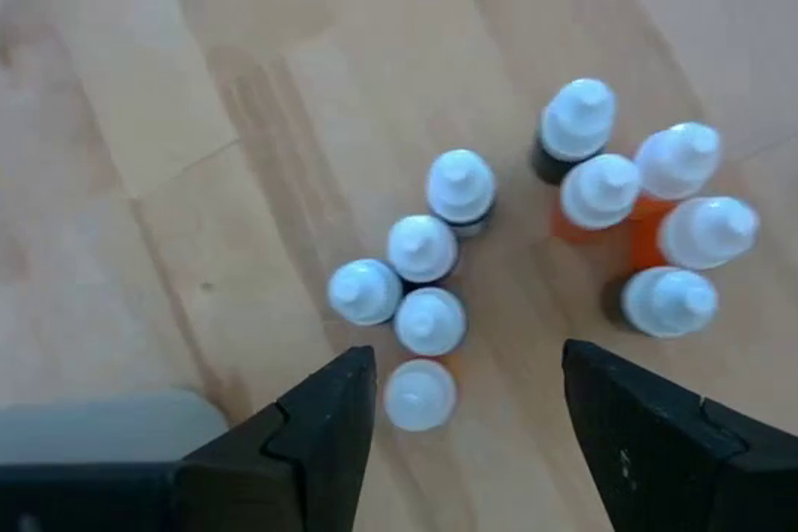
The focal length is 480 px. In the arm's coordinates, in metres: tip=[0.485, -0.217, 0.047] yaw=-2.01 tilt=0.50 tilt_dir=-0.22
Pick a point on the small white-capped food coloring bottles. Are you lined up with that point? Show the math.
Small white-capped food coloring bottles: pixel (421, 293)
Where the gripper would land: (470, 349)
Error right in the picture ~ -0.010 m
Error up in the picture ~ 0.015 m
Picture right, in the arm's axes = (cos(yaw), sin(yaw)) = (cos(-2.01), sin(-2.01)) = (-0.425, -0.905)
Picture up, in the arm's axes = (-sin(yaw), cos(yaw)) = (0.905, -0.425)
Move = error right * picture right + error up * picture up = -0.010 * (-0.425, -0.905) + 0.015 * (0.905, -0.425) = (0.018, 0.003) m
Target = tip + move = (0.485, -0.217) + (0.018, 0.003) = (0.503, -0.214) m
Distance to move = sqrt(0.018**2 + 0.003**2) = 0.018 m
Lined up (within 0.02 m)? 0.018 < 0.02, so yes
